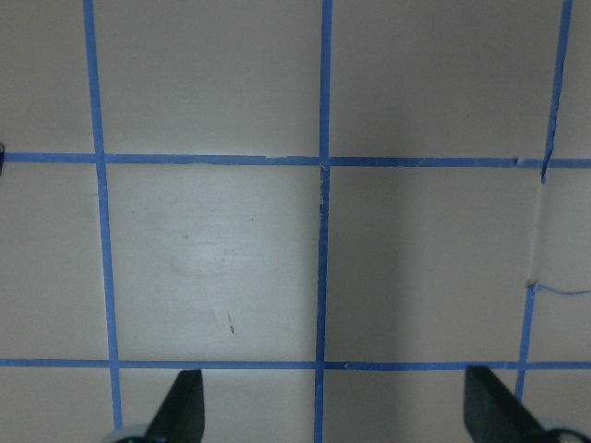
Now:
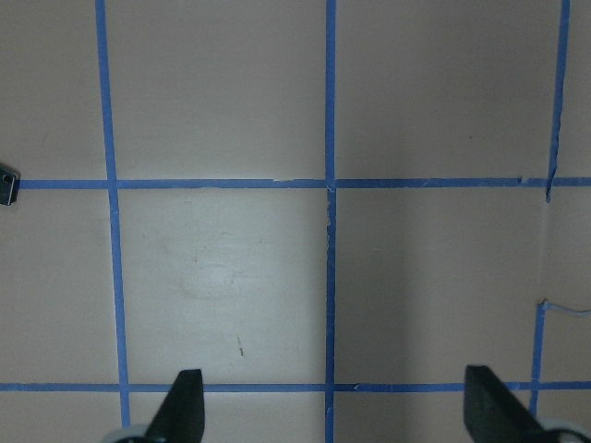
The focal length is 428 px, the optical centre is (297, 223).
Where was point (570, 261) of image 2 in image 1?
[562, 243]
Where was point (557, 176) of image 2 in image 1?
[553, 158]
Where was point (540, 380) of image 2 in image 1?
[528, 360]
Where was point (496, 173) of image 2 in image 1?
[492, 153]
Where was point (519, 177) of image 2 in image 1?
[515, 158]
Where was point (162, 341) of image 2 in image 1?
[152, 319]
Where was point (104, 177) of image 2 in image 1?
[92, 151]
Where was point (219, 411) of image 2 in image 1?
[209, 387]
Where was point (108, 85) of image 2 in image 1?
[95, 55]
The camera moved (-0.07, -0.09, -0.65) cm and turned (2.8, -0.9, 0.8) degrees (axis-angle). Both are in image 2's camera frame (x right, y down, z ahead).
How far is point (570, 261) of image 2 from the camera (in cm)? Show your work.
In image 1: (562, 243)
Lens distortion: small
Without the rotation = (562, 243) rotated by (-2.8, 0.9, -0.8) degrees = (573, 261)
Parallax in x = 573 − 570 = 3 px, too small to triangulate
Estimated depth ≈ 48.5 cm
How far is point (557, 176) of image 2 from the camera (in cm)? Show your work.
In image 1: (553, 158)
Lens distortion: small
Without the rotation = (553, 158) rotated by (-2.8, 0.9, -0.8) degrees = (560, 175)
Parallax in x = 560 − 557 = 3 px, too small to triangulate
Estimated depth ≈ 47.1 cm
